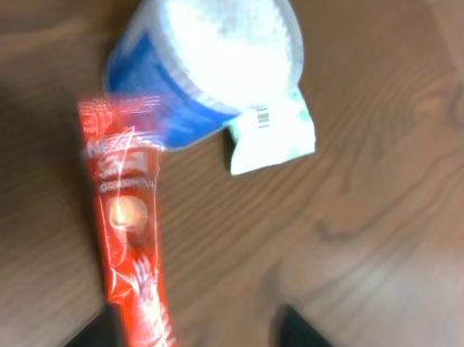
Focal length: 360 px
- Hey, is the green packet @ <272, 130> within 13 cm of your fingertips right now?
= No
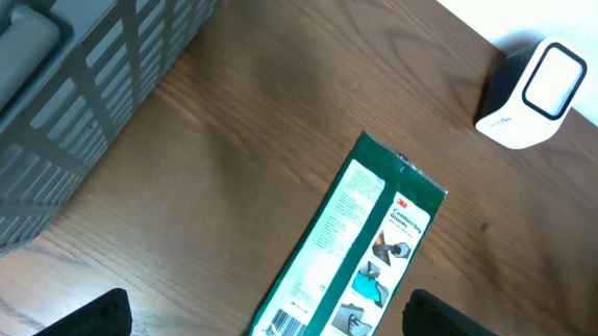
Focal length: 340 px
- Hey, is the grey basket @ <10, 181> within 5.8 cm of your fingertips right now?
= No
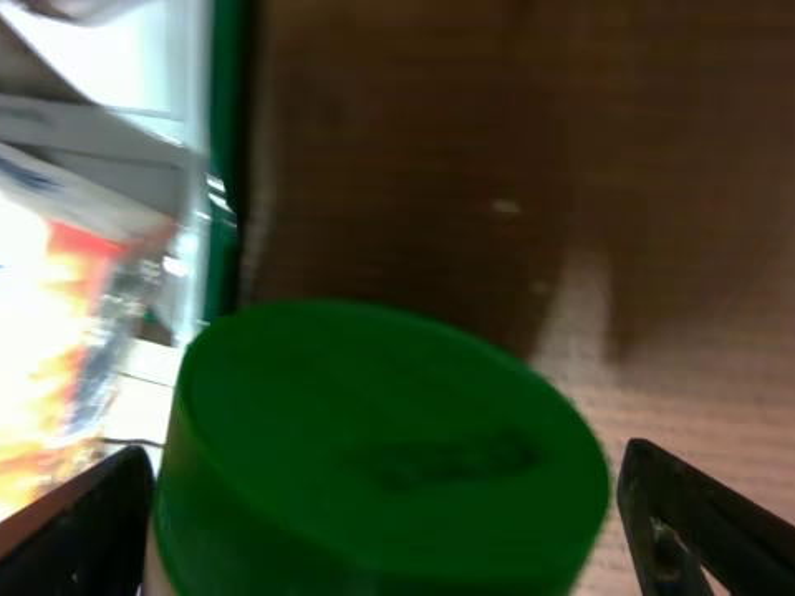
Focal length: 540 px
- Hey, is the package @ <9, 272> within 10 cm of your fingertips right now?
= Yes
